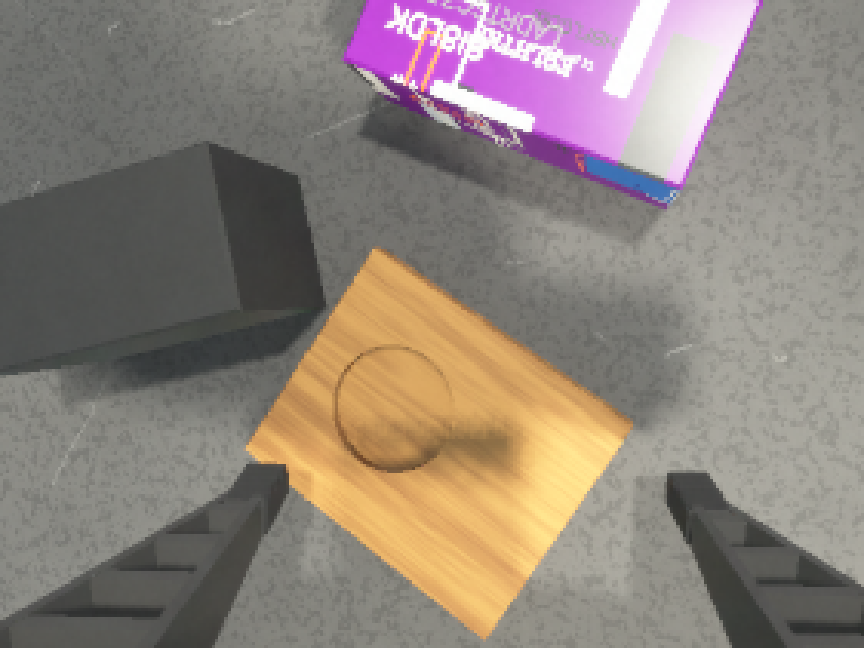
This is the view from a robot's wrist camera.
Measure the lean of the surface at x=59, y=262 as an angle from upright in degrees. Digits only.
90
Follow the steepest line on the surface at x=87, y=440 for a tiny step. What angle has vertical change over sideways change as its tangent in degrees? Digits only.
0
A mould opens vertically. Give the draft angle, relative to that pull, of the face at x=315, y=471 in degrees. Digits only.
90
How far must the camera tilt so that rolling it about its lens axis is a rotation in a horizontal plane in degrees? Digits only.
15
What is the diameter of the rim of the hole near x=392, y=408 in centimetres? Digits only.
3.3
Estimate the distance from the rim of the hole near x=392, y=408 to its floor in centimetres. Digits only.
0.4
